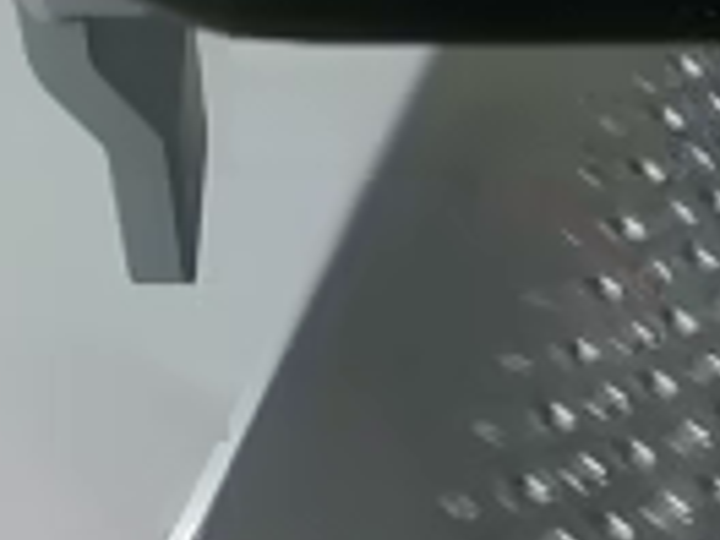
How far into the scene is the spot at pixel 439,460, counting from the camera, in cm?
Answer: 36.4
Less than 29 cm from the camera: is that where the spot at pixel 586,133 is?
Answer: no
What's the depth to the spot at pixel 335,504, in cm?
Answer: 35.3
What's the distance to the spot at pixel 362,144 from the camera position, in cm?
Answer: 41.2
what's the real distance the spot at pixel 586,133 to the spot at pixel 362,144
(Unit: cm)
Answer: 5.9
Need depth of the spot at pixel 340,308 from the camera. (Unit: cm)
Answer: 38.0
